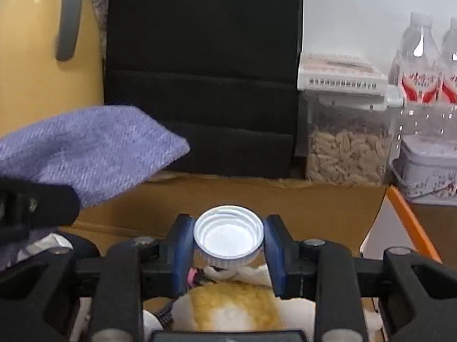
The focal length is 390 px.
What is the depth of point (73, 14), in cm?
33.9
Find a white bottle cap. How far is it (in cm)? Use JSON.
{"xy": [226, 233], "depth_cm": 13.4}
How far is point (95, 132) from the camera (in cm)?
19.8
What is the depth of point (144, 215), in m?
0.345
